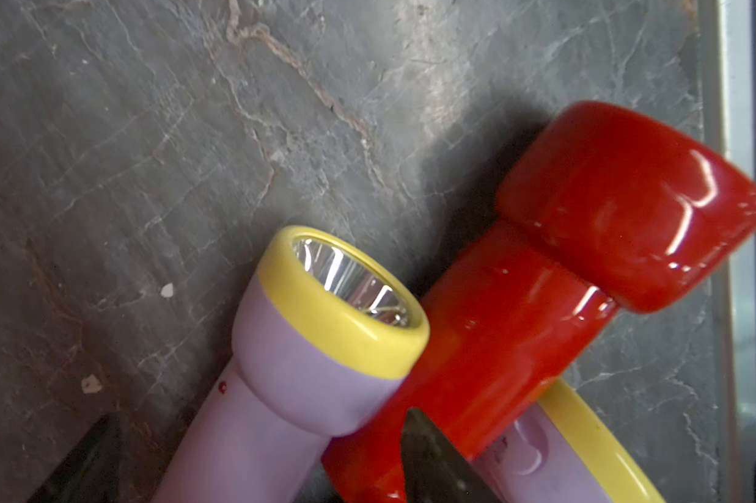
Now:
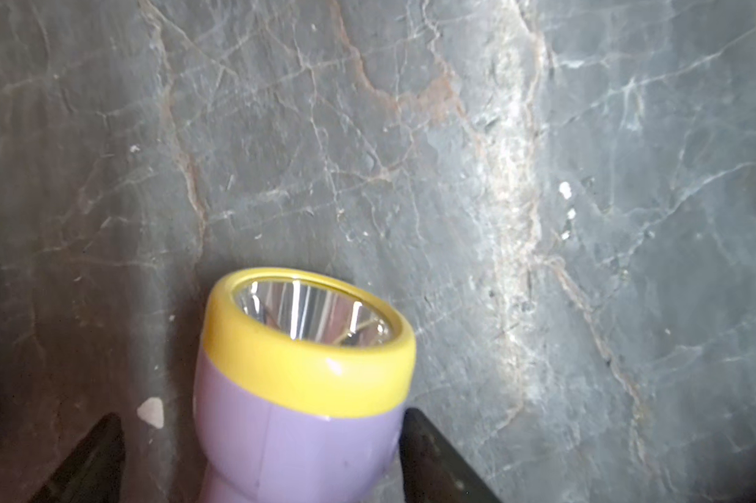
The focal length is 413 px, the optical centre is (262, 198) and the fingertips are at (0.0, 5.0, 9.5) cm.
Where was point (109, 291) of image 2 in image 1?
out of view
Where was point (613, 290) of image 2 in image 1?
[317, 40]
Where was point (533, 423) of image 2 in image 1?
[287, 183]
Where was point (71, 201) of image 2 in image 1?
out of view
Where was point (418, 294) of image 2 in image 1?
[152, 103]
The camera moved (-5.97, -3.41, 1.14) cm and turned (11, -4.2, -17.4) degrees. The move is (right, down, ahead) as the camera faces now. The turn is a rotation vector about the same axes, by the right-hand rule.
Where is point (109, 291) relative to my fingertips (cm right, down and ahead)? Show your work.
Match in image 1: out of view, so can't triangulate
Depth ~ 12.1 cm
Right of the camera ~ -4.5 cm
Down from the camera ~ 2.5 cm
From the fingertips = (right, down, depth) - fingertips = (-4.5, 2.5, 12.1) - (0.0, 5.0, 9.5) = (-4.5, -2.5, 2.6) cm
Between the fingers? no
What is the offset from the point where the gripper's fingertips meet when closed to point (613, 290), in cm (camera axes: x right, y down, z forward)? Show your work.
Match in image 1: (317, 40)
Lens distortion: small
Without the rotation = (317, 40) rotated by (-11, 4.2, 17.4) degrees = (376, 150)
Parallax in x = 376 - 613 = -237 px
Pixels from centre = 376 - 262 = 114 px
Depth = (focal length * move right - pixels from centre * move ahead) / parallax = (413 * (-5.97) - 114 * 1.14) / (-237) = (-2465.61 - 129.96) / (-237) = -2595.57 / (-237) = 11.0 cm
Right of the camera ~ 9.4 cm
Down from the camera ~ 2.3 cm
From the fingertips = (right, down, depth) - fingertips = (9.4, 2.3, 11.0) - (0.0, 5.0, 9.5) = (9.4, -2.7, 1.5) cm
Between the fingers? no
